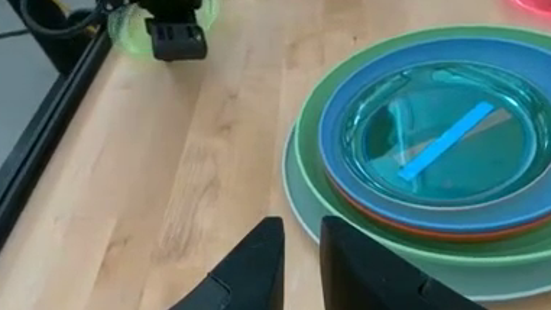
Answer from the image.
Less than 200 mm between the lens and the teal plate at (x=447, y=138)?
nope

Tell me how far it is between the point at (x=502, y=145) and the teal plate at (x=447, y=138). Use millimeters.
approx. 40 mm

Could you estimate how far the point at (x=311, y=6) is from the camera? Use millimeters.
approx. 608 mm

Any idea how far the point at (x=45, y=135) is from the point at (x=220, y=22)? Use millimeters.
approx. 269 mm

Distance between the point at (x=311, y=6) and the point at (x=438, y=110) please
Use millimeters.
approx. 279 mm

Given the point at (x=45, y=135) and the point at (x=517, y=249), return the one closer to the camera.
the point at (x=517, y=249)

